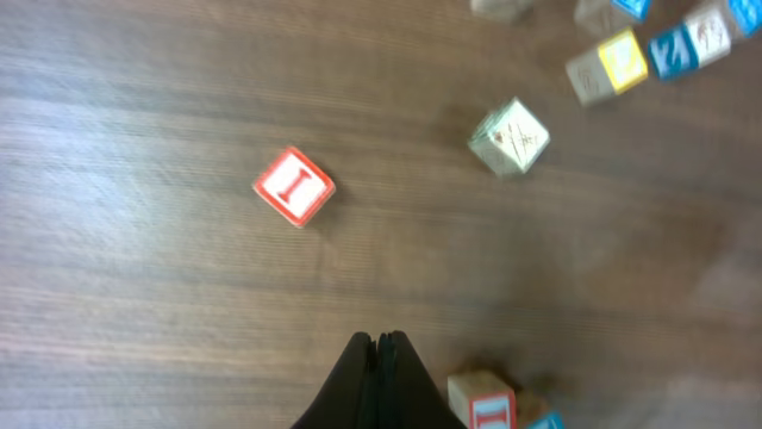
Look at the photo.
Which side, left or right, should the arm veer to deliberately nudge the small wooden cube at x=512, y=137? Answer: right
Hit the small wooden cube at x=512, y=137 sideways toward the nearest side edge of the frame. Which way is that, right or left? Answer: right
